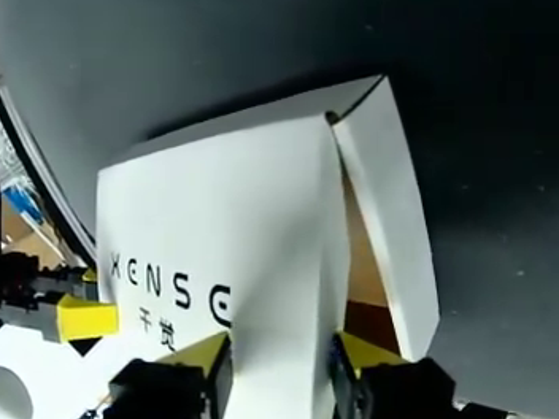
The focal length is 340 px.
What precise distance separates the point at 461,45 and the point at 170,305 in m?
0.173

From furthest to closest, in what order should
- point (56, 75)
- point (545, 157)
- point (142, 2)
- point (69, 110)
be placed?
1. point (69, 110)
2. point (56, 75)
3. point (142, 2)
4. point (545, 157)

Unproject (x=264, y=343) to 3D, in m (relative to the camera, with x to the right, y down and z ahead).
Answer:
(-0.006, 0.050, 0.117)

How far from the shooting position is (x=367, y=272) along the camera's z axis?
17.4 cm

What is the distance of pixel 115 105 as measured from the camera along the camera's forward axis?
236mm

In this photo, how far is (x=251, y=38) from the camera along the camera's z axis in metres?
0.132

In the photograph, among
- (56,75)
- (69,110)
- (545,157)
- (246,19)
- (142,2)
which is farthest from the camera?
(69,110)

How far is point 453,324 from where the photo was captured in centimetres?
16.6

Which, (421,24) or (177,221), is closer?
(421,24)

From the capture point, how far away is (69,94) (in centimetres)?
28.3

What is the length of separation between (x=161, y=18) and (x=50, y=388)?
3766 mm

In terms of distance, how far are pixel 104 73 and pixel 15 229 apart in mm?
1689

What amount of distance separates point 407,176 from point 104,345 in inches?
143.38

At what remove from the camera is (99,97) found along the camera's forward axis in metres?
0.247

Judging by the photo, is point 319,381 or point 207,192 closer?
point 319,381

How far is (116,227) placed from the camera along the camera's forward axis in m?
0.212

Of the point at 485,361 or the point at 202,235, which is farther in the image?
the point at 485,361

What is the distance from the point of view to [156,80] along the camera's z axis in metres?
0.187

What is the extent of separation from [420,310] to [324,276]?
0.211 feet

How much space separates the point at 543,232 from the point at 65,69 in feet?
1.246

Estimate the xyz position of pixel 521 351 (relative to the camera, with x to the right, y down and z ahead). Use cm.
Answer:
(14.2, 8.3, 14.4)

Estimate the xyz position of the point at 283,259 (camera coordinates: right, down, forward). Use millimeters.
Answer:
(1, 17, 109)

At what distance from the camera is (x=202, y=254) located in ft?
0.459
